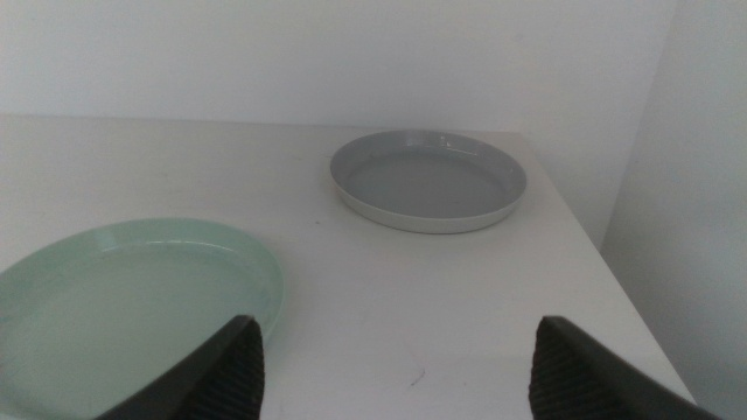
Looking at the image, does the grey-blue bowl seen at <426, 180> sit to the right of the end effector? Return JSON.
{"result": true}

The green bowl seen at <130, 305>, left or right of the fingertips, and how much in centimetres? Return JSON. Positive means right.
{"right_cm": -16.6}

From the fingertips, how far forward (along the gripper axis) is the grey-blue bowl seen at <426, 180> in centimetres? Return JSON.
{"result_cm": 39.9}

